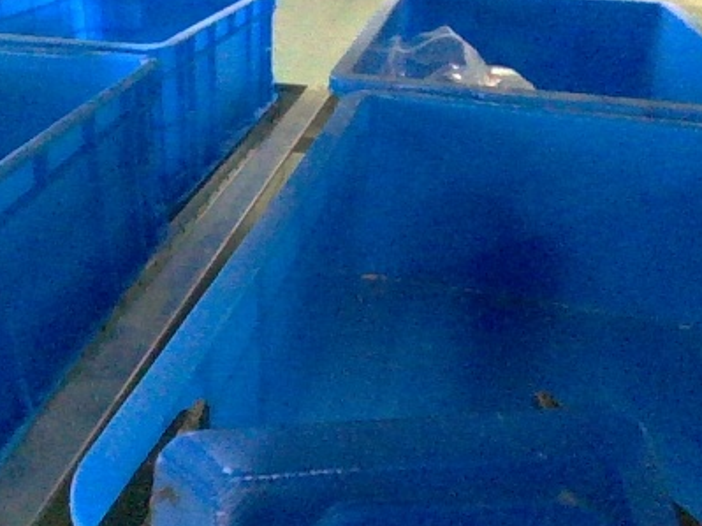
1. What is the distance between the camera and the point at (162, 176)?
26.1 inches
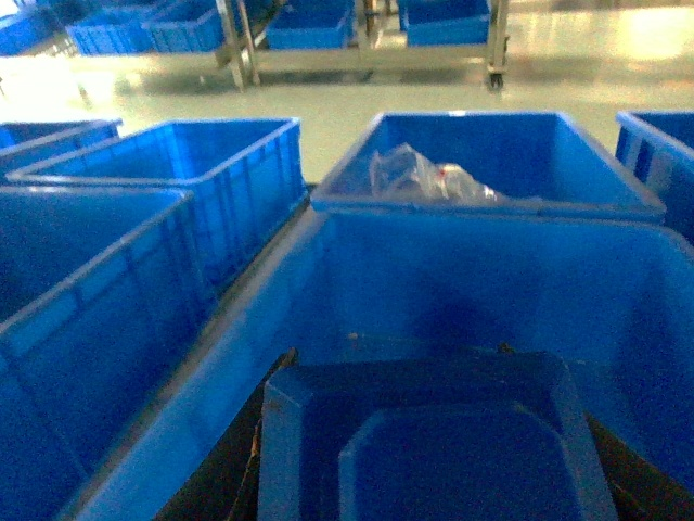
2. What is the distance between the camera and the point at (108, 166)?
31.0 inches
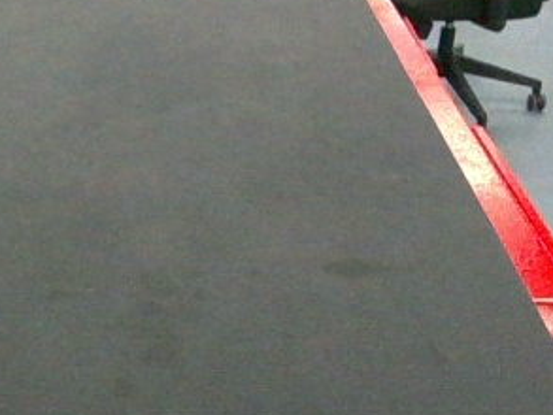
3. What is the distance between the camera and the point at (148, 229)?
19.8 inches
